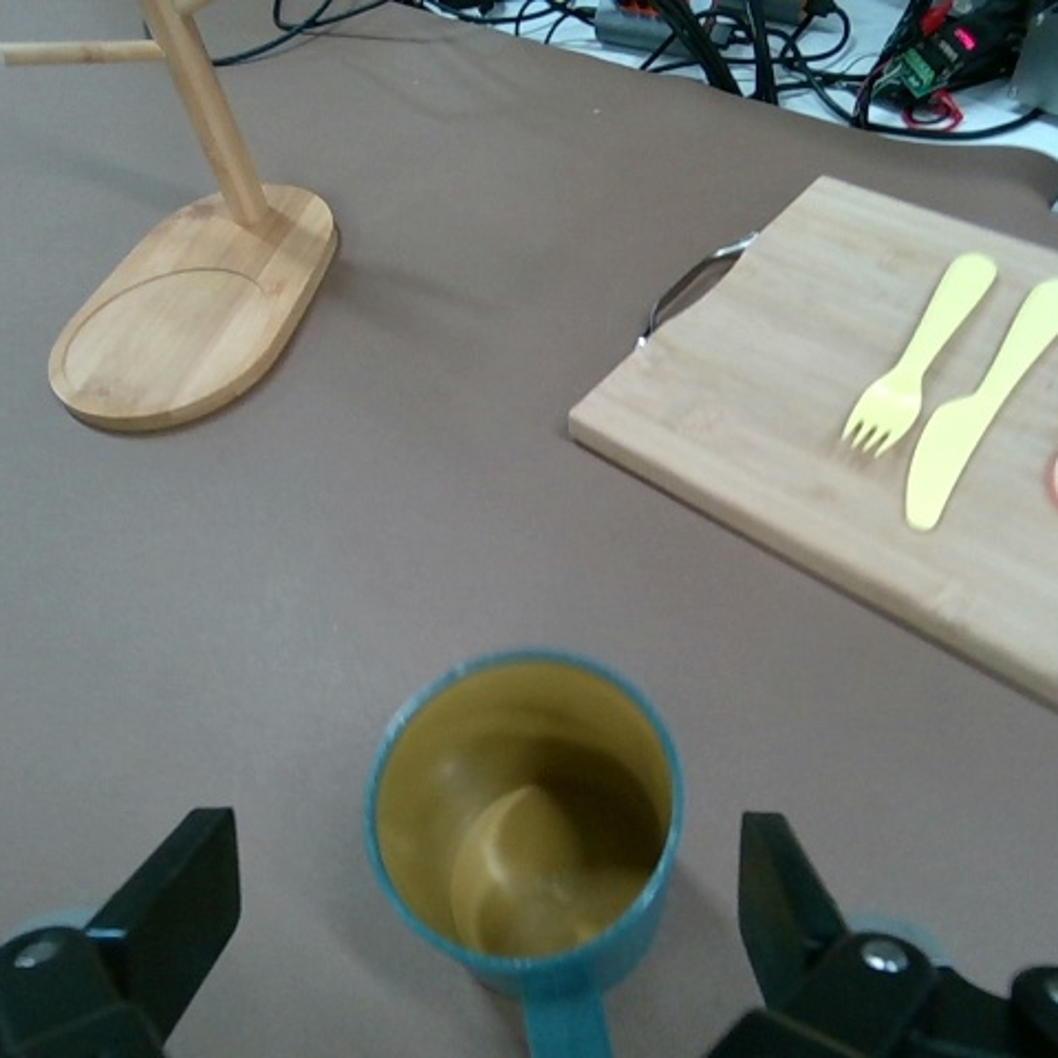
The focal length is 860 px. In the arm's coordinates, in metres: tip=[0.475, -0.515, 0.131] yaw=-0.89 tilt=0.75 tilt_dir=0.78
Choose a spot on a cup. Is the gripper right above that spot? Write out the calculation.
Cup: at (525, 818)
Where the gripper would land: (555, 993)
Error right in the picture ≈ -0.008 m
Error up in the picture ≈ 0.055 m
Picture right, in the arm's axes = (cos(yaw), sin(yaw)) = (cos(-0.89), sin(-0.89)) = (0.629, -0.777)
Picture up, in the arm's axes = (-sin(yaw), cos(yaw)) = (0.777, 0.629)
Move = error right · picture right + error up · picture up = -0.008 · (0.629, -0.777) + 0.055 · (0.777, 0.629) = (0.038, 0.041) m
Goal = tip + move = (0.475, -0.515) + (0.038, 0.041) = (0.513, -0.474) m
Distance to move = √(0.038² + 0.041²) = 0.056 m
Lined up (within 0.02 m)? 0.056 ≥ 0.02, so no
